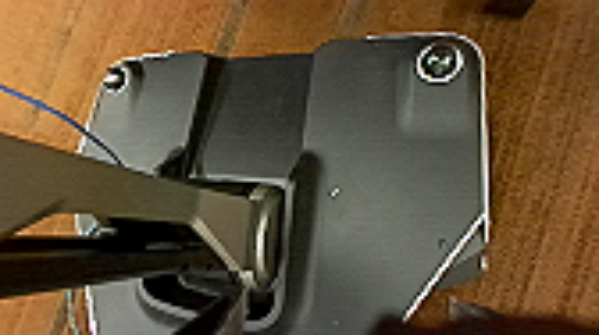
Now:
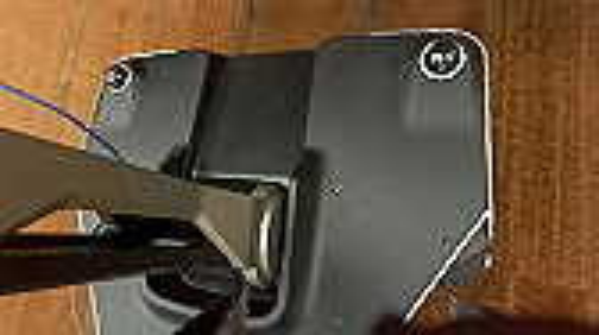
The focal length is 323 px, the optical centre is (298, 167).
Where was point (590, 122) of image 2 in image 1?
[525, 162]
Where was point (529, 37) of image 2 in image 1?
[492, 69]
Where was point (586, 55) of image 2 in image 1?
[539, 97]
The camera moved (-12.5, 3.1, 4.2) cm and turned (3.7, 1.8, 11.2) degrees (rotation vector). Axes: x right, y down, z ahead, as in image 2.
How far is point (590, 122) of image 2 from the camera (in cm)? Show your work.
In image 1: (525, 162)
Lens distortion: small
Corrected for the turn = (525, 162) rotated by (-3.7, -1.8, -11.2) degrees = (506, 141)
Shift in x = 506 - 590 = -84 px
Pixels from centre = 506 - 298 = 208 px
Depth = (focal length * move right - pixels from centre * move ahead) / shift = (323 * (-12.5) - 208 * 4.2) / (-84) = (-4037.5 - 873.6) / (-84) = -4911.1 / (-84) = 58.5 cm
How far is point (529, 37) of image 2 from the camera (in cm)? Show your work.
In image 1: (492, 69)
Lens distortion: small
Corrected for the turn = (492, 69) rotated by (-3.7, -1.8, -11.2) degrees = (455, 59)
Shift in x = 455 - 529 = -74 px
Pixels from centre = 455 - 298 = 157 px
Depth = (focal length * move right - pixels from centre * move ahead) / shift = (323 * (-12.5) - 157 * 4.2) / (-74) = (-4037.5 - 659.4) / (-74) = -4696.9 / (-74) = 63.5 cm
